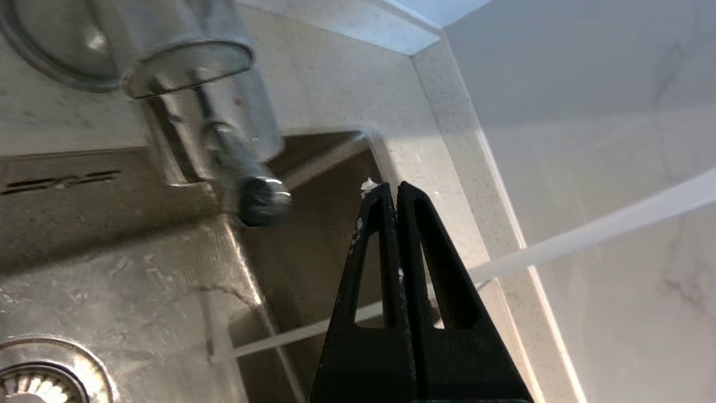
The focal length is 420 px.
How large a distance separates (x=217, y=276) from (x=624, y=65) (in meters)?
0.48

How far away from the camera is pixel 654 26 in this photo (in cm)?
42.1

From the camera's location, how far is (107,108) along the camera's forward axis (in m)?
0.20

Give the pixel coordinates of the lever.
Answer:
(249, 185)

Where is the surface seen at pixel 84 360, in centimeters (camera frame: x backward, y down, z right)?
(-33.7, 13.0, -22.3)

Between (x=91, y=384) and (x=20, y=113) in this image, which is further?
(x=91, y=384)

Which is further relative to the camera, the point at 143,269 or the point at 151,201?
the point at 143,269

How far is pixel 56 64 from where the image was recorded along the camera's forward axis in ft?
0.57

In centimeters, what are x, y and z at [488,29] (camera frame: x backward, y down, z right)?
(-49.1, -19.7, 15.0)

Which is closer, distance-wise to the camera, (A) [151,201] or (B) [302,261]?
(A) [151,201]

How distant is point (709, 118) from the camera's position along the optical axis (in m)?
0.41

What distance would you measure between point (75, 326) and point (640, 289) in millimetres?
564

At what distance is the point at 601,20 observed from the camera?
0.44 m

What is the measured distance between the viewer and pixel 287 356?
0.48 meters

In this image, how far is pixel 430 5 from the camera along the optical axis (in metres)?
0.46

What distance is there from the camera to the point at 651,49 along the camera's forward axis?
1.395 ft

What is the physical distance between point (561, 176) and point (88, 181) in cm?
45.8

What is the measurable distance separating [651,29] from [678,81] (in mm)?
58
